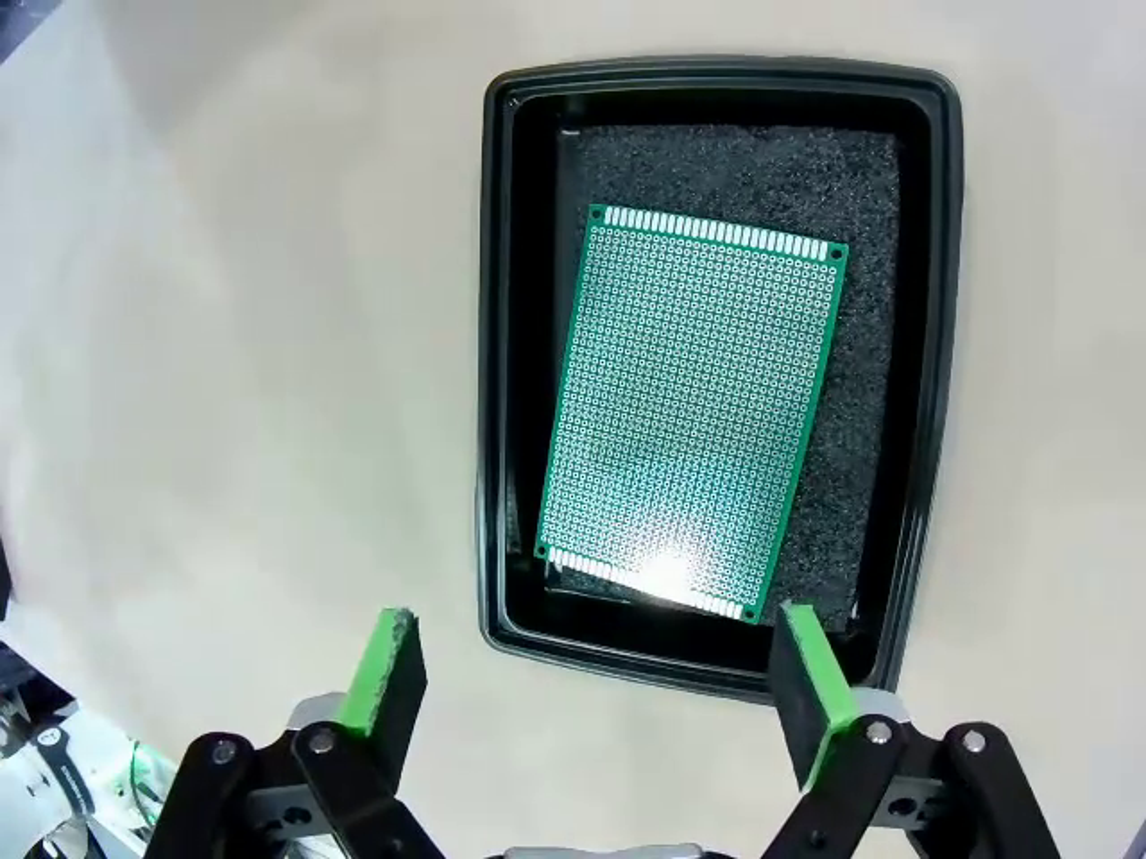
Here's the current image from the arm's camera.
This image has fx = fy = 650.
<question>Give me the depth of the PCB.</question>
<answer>19.6 cm.</answer>
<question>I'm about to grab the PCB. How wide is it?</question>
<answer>7.9 cm.</answer>
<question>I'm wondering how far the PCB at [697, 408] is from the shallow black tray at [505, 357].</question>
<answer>6.1 cm.</answer>
